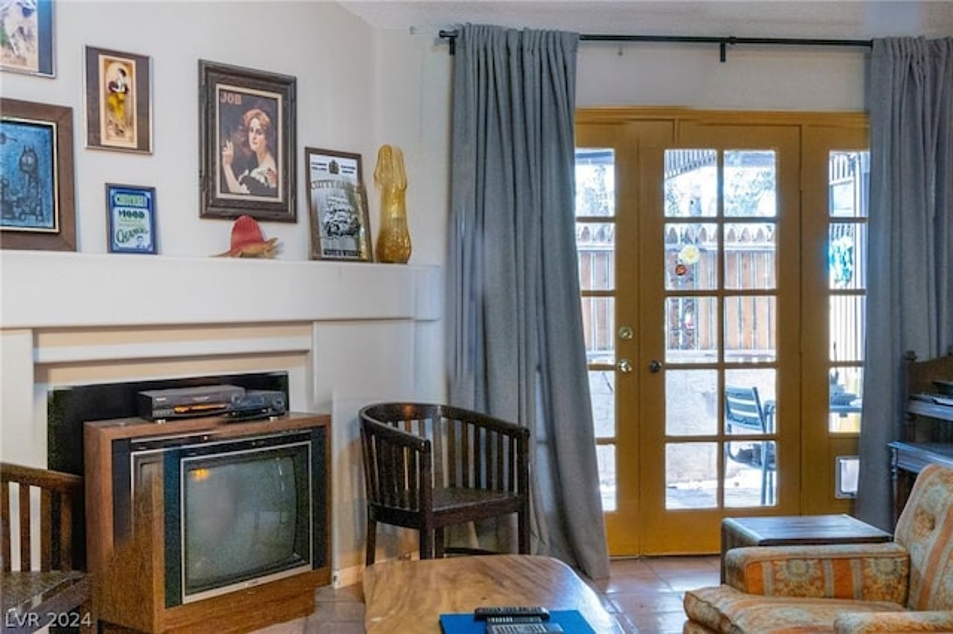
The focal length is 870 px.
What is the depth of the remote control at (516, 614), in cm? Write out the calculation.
Edges: (473, 613), (549, 613)
Real span across the view: about 18.1 cm
Span in pixels = 549 - 473 = 76 px
Depth = focal length * real span / span in pixels = 870 * 18.1 / 76 = 207.2 cm
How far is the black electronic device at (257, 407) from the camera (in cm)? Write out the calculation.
Edges: (230, 407), (287, 407)
Real span across the view: about 20.8 cm
Span in pixels = 287 - 230 = 57 px
Depth = focal length * real span / span in pixels = 870 * 20.8 / 57 = 317.5 cm
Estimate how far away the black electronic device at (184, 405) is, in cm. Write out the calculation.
Edges: (136, 404), (244, 396)
Real span across the view: about 37.6 cm
Span in pixels = sqrt((244 - 136)^2 + (404 - 396)^2) = 108 px
Depth = focal length * real span / span in pixels = 870 * 37.6 / 108 = 302.9 cm
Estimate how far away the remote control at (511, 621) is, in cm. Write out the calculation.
Edges: (486, 621), (542, 619)
Real span across the view: about 13.0 cm
Span in pixels = sqrt((542 - 486)^2 + (621 - 619)^2) = 56 px
Depth = focal length * real span / span in pixels = 870 * 13.0 / 56 = 202.0 cm
